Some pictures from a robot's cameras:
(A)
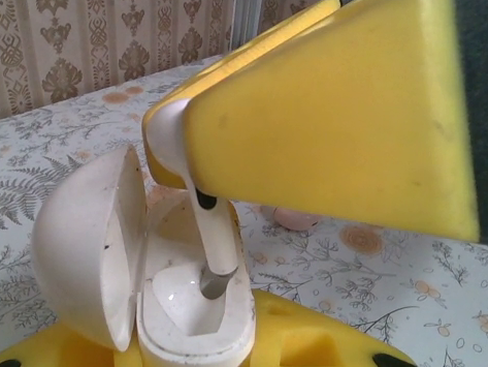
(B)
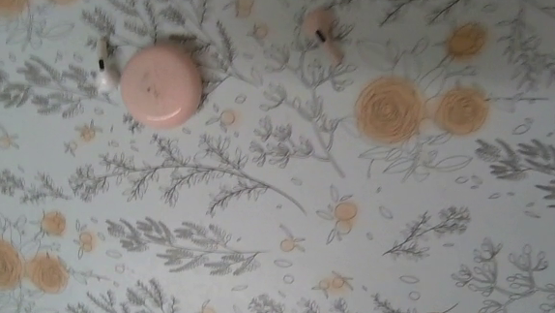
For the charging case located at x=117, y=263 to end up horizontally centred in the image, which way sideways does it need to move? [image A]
Right.

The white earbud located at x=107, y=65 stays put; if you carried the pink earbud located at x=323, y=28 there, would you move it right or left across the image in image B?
Left.

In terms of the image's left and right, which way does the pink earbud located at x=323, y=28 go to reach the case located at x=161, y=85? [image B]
Left.

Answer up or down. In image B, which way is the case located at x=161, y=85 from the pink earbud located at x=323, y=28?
Down.

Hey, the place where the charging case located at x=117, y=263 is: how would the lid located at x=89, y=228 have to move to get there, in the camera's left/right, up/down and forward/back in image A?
Right 0.004 meters, down 0.006 meters, forward 0.001 meters.

